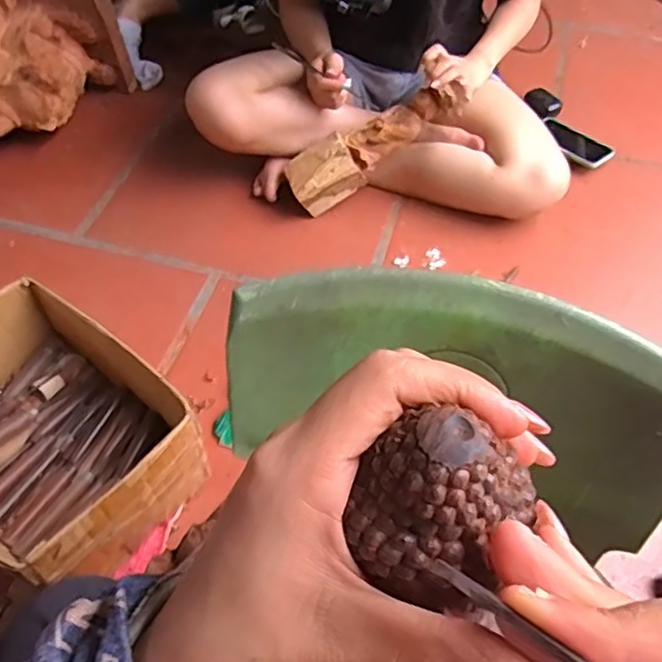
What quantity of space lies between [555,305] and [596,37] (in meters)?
1.344

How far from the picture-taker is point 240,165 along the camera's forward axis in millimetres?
1174

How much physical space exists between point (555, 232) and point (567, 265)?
77 mm

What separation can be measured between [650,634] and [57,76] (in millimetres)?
1221

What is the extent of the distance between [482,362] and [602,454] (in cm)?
9.8

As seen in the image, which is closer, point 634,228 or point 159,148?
point 634,228

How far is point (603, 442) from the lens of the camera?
0.395 metres

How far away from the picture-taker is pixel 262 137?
40.78 inches

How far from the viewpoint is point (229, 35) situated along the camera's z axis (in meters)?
1.435

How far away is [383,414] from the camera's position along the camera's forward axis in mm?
165

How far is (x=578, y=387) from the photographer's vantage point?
1.241 feet

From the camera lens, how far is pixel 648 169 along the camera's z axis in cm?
115.9

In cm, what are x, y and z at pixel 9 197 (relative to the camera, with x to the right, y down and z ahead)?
(-56.9, -23.6, 113.0)

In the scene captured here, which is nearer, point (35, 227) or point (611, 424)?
point (611, 424)

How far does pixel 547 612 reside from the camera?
132 mm

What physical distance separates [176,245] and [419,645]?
103.3 centimetres

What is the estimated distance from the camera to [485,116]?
1.054 m

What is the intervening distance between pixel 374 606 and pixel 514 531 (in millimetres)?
40

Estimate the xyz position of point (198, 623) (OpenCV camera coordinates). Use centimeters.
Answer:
(-3.7, 8.0, 17.6)

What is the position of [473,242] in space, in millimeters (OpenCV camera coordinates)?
(239, -148, 1075)

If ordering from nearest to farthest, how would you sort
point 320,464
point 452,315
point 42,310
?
1. point 320,464
2. point 452,315
3. point 42,310

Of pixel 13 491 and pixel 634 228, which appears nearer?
pixel 13 491

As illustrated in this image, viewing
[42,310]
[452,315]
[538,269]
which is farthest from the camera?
[538,269]
